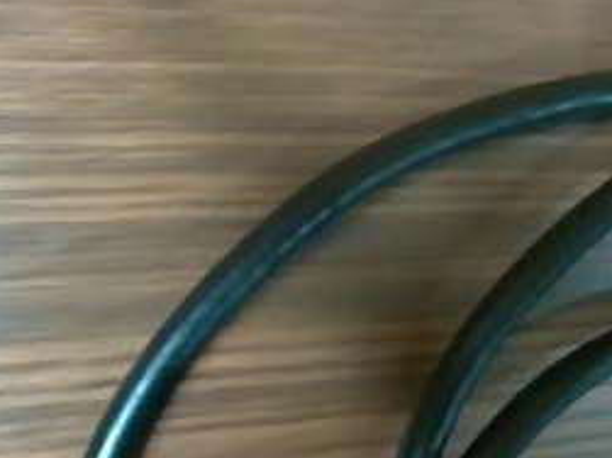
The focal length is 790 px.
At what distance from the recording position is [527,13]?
115 mm

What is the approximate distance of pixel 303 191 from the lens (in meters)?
0.10

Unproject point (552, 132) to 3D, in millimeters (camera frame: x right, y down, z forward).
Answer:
(35, -14, 116)

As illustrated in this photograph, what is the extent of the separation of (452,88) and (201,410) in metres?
0.06

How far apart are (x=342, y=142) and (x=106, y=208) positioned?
32mm

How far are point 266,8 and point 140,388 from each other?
0.165ft

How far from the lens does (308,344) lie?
4.07 inches

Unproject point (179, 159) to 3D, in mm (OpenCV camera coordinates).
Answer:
(-16, -8, 100)

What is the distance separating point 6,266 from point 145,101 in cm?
2.6

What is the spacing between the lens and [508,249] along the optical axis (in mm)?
113

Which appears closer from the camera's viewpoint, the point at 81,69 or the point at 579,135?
the point at 81,69

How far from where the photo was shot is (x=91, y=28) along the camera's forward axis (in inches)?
3.83

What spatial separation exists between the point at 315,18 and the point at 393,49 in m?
0.01

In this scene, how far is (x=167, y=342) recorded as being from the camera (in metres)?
0.10

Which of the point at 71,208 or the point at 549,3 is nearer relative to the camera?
the point at 71,208

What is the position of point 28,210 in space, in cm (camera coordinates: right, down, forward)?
(-3.3, -0.2, 9.4)

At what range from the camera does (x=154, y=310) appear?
9.8cm

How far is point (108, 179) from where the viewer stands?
97mm

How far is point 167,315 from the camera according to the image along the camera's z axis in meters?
0.10

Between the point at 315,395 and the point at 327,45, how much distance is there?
0.151ft

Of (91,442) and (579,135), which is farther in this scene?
(579,135)
